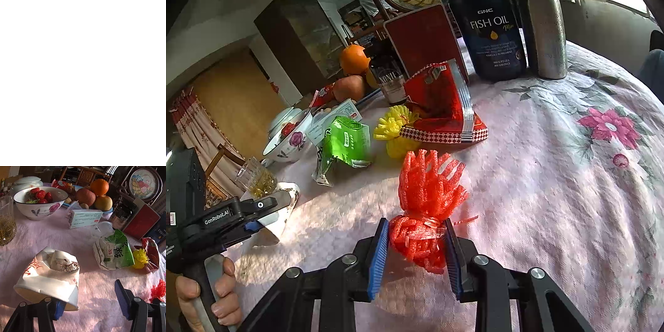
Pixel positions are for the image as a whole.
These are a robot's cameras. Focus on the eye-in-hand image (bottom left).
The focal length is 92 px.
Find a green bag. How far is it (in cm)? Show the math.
Location: (116, 252)
Endpoints: (94, 256), (130, 245)
Apparent size = √((130 − 94)² + (256 − 245)²) = 38 px
Actual size ≈ 7.4 cm
Distance = focal length × actual size / apparent size = 92 × 7.4 / 38 = 17.9 cm
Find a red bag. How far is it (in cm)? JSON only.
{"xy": [150, 252], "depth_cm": 23.7}
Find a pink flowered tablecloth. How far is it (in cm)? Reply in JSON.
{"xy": [93, 326], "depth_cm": 11.6}
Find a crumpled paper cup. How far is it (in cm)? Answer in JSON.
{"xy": [48, 276], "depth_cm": 9.1}
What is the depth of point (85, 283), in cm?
15.6
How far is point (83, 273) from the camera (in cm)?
16.5
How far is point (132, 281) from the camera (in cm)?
20.3
